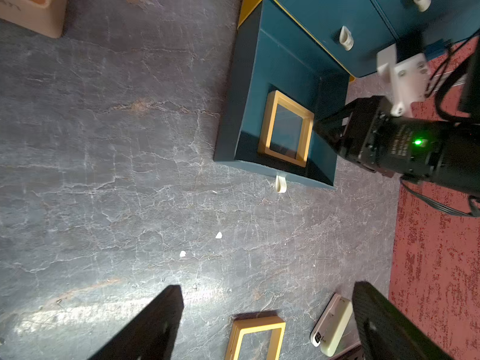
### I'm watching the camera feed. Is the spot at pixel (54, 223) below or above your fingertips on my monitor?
above

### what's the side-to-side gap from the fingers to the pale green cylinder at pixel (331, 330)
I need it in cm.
12.1 centimeters to the right

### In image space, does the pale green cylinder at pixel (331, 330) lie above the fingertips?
no

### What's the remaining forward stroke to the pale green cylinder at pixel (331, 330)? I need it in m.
0.157 meters

